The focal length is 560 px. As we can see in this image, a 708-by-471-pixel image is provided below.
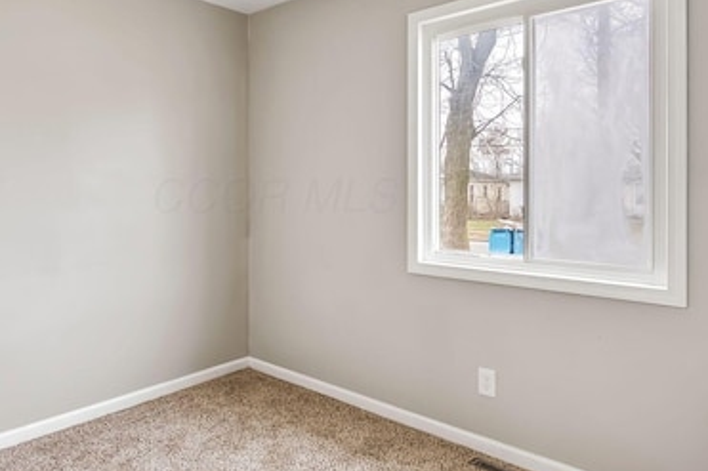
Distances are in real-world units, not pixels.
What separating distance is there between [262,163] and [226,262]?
26.4 inches

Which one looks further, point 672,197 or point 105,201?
point 105,201

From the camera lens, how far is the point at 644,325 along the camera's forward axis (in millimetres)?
2277

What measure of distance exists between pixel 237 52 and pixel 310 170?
0.95 metres

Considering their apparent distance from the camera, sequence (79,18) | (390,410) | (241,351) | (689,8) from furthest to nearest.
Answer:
(241,351)
(390,410)
(79,18)
(689,8)

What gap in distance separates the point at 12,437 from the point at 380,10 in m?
2.73

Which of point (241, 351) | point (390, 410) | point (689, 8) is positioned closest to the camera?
point (689, 8)

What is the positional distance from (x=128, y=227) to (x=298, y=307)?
112cm

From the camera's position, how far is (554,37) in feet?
8.06

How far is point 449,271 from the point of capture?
274 cm

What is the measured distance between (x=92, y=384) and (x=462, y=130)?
2252 millimetres

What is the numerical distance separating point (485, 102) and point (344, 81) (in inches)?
31.3

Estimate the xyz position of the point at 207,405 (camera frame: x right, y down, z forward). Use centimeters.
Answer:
(-81, 92, 304)

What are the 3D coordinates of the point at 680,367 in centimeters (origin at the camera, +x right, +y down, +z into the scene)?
(113, 45, 221)

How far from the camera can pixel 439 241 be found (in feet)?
9.51

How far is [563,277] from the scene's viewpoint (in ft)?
8.03

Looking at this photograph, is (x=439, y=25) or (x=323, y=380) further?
(x=323, y=380)

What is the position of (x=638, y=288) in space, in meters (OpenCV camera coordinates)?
(1.02, 0.19, 2.26)

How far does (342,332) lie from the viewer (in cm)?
321

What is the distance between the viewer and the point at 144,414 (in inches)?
113

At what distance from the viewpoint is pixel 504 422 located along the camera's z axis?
2.65 meters

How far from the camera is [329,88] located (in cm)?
314
